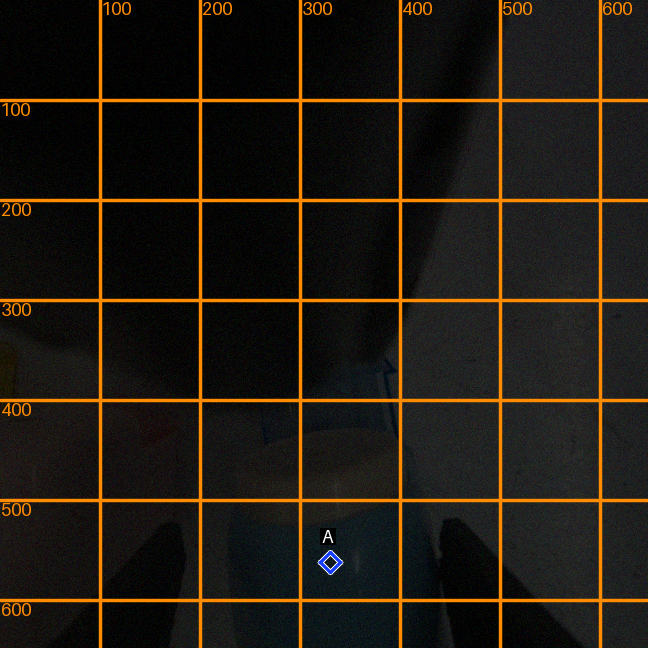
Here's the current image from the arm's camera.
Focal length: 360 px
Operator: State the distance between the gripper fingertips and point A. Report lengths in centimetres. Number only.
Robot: 3
